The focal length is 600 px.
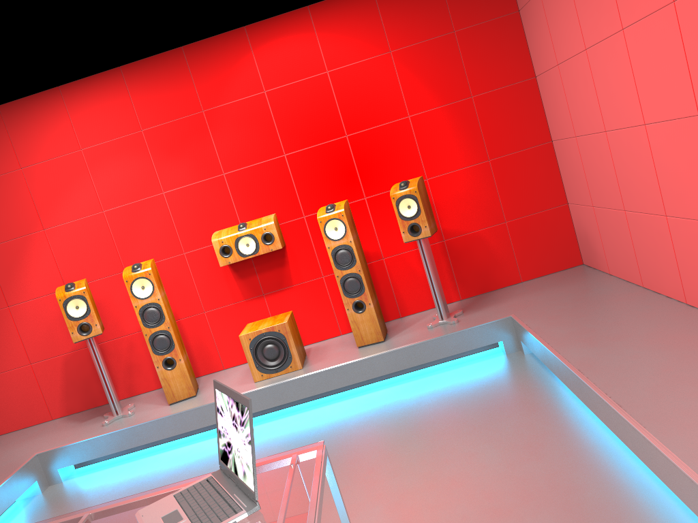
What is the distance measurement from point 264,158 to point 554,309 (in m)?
2.40

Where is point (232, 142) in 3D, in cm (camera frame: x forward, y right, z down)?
(467, -90, -92)

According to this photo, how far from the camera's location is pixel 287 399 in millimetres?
4127

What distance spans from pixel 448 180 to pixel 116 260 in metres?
2.70

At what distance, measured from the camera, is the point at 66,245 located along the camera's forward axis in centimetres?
479

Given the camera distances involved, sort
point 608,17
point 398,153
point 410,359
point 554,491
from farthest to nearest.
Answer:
point 398,153 > point 410,359 > point 608,17 > point 554,491

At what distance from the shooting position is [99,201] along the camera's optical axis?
4744 millimetres

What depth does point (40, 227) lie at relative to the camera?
4.77m

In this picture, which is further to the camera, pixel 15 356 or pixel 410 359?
pixel 15 356

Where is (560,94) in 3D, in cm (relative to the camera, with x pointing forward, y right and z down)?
(419, 147, -116)

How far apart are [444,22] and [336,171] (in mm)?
1367

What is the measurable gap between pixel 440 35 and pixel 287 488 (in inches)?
150

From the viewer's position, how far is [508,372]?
3.76m

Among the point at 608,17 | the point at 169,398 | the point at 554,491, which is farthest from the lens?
the point at 169,398

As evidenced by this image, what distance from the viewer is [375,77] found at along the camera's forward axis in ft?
15.1

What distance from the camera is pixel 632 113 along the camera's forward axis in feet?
10.7

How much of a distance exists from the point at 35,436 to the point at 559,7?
4848 millimetres

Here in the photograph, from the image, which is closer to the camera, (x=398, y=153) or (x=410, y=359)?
(x=410, y=359)

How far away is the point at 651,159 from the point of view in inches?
126

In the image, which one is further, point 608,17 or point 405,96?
point 405,96

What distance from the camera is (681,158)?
2908 millimetres

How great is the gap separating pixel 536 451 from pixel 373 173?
2559 mm

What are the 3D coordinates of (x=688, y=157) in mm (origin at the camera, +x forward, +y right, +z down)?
(2842, 1598, -489)
